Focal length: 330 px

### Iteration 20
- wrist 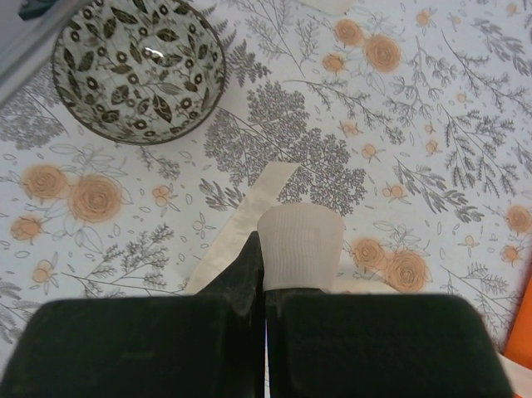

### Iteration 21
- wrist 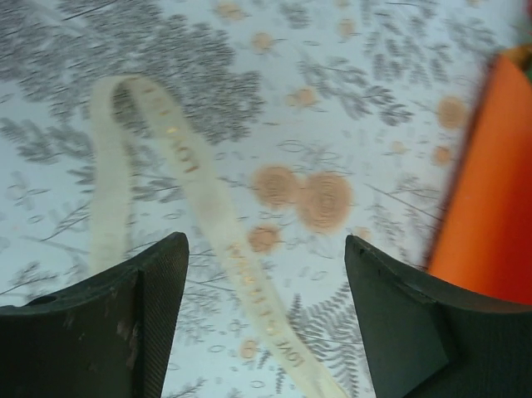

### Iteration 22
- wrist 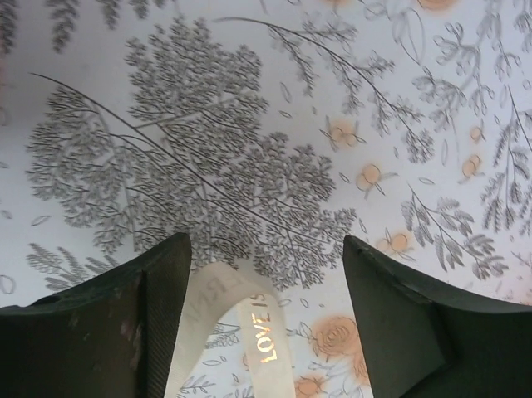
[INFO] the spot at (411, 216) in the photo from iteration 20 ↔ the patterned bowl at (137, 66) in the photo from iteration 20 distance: 28.3 centimetres.

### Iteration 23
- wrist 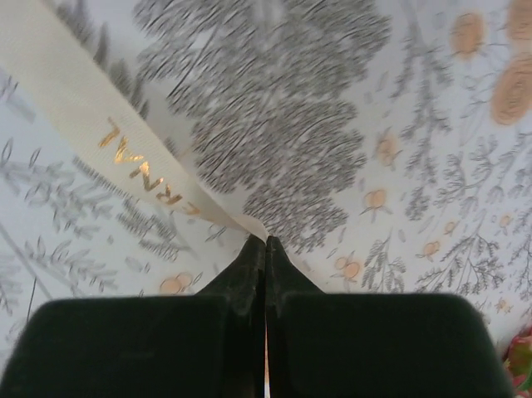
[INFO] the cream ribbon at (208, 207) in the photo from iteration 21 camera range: 21.8 centimetres.

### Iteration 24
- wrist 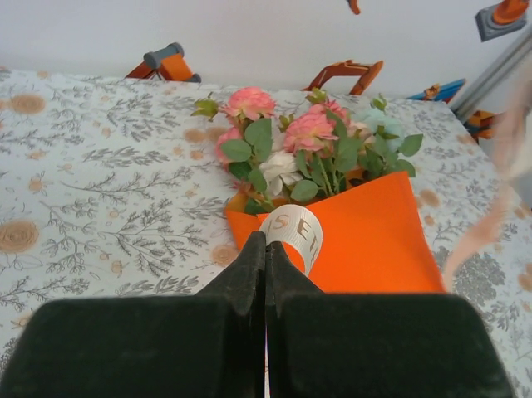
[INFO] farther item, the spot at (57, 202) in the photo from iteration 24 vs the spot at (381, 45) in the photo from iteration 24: The spot at (381, 45) in the photo from iteration 24.
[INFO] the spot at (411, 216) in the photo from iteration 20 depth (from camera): 31.3 centimetres.

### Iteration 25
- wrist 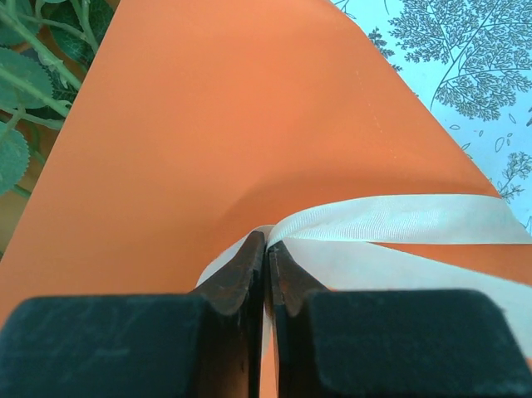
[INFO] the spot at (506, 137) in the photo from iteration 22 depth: 19.2 centimetres.
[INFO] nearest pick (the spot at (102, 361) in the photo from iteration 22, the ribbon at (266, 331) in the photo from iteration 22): The spot at (102, 361) in the photo from iteration 22.
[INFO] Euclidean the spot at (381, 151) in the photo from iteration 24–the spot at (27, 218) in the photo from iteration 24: 49.9 centimetres.
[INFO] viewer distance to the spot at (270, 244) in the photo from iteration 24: 13.1 centimetres.
